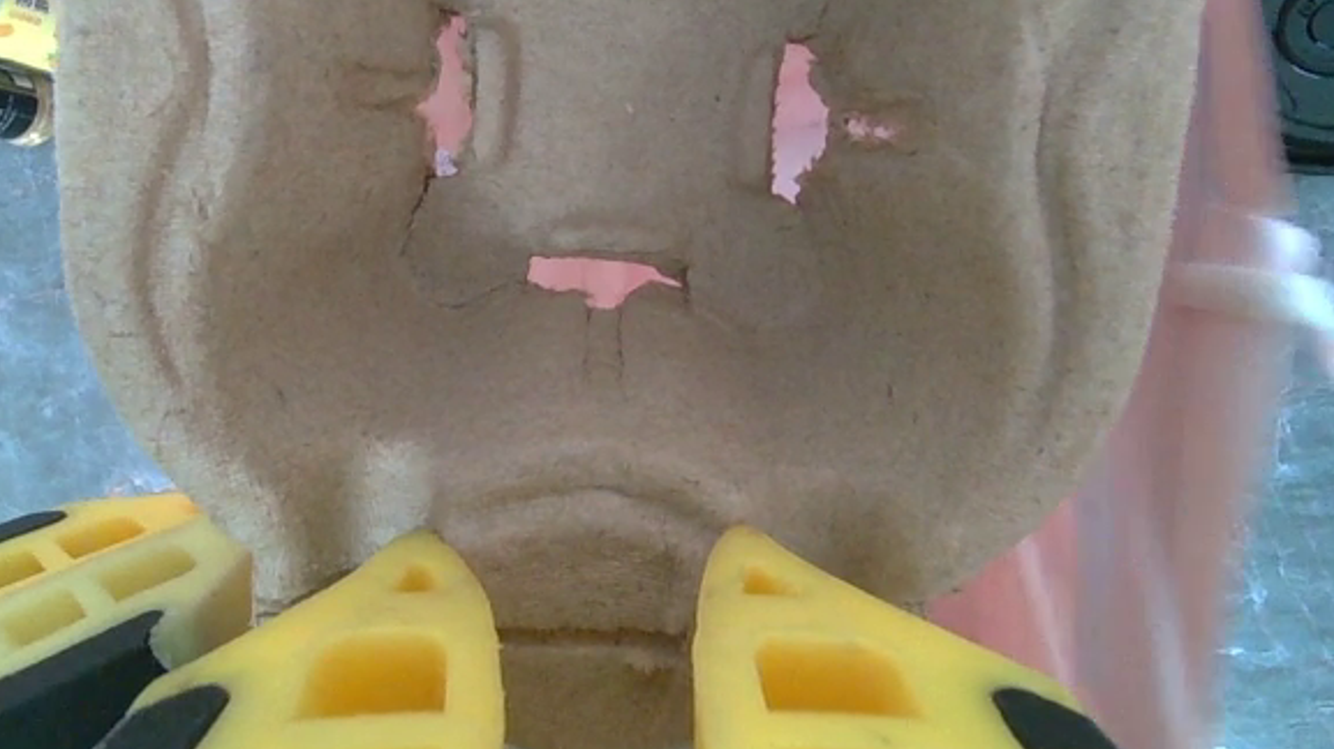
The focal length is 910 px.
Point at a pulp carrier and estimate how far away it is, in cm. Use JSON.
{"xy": [620, 165], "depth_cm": 11.4}
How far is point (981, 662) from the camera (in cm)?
6.7
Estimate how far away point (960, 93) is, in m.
0.093
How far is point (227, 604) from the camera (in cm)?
11.0
